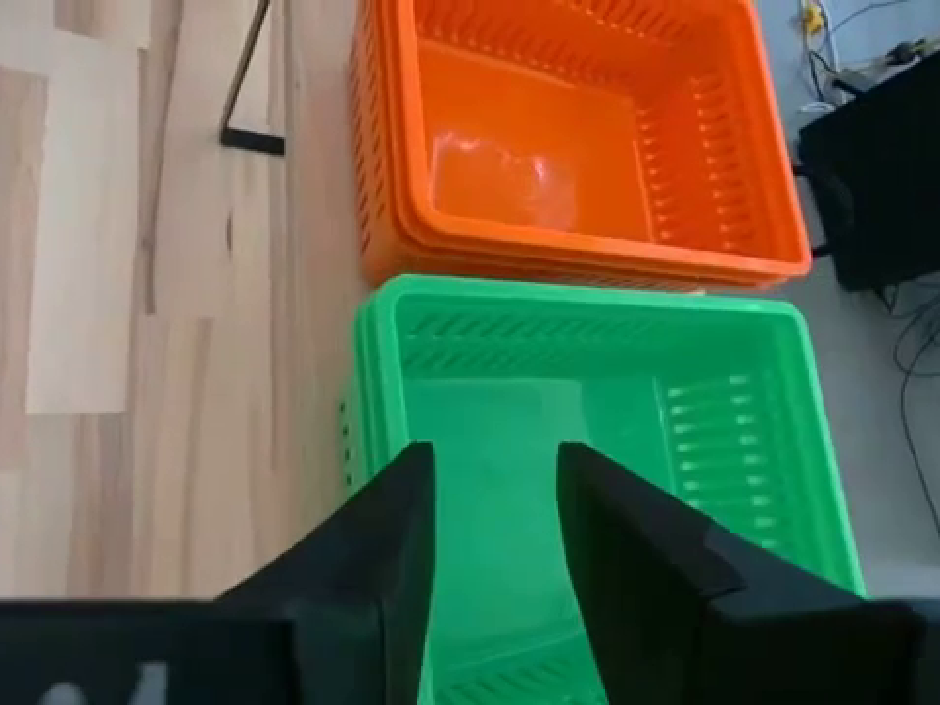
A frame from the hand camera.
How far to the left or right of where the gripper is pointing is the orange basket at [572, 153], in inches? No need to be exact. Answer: Right 3 inches.
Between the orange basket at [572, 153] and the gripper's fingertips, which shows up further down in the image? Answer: The gripper's fingertips.
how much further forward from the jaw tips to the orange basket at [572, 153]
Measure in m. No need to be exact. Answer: 0.37 metres.
